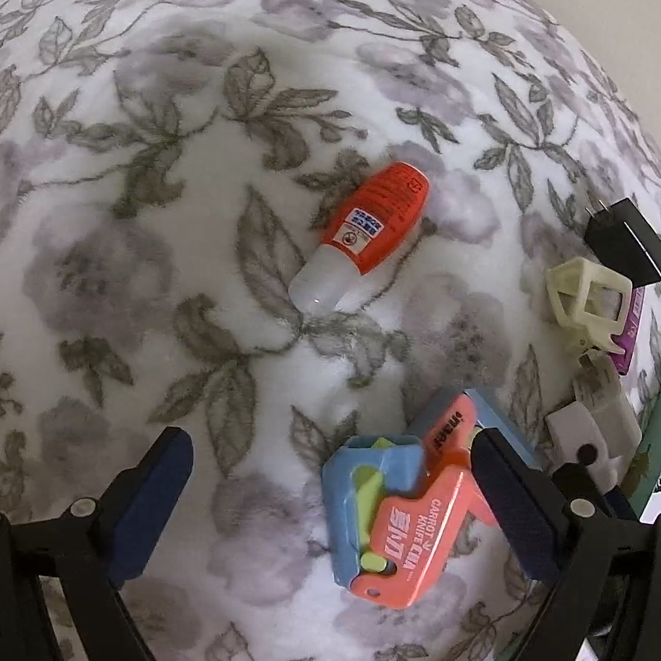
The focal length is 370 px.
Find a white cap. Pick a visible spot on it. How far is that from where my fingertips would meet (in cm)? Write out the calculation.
Where the fingertips would meet: at (328, 426), depth ≈ 13.1 cm
White cap: at (329, 274), depth ≈ 13.2 cm
Forward = object depth - fingertip depth = 13.2 - 13.1 = 0.1 cm
Right of the fingertips ≈ 0.0 cm
Down from the fingertips ≈ -5.5 cm
Total distance = √(forward² + right² + down²) = √(0.1² + 0.0² + (-5.5)²) = 5.5 cm
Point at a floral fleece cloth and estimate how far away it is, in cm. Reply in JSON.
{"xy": [103, 155], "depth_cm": 13.0}
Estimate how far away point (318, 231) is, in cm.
14.9
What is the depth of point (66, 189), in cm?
12.5
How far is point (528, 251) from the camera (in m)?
0.17
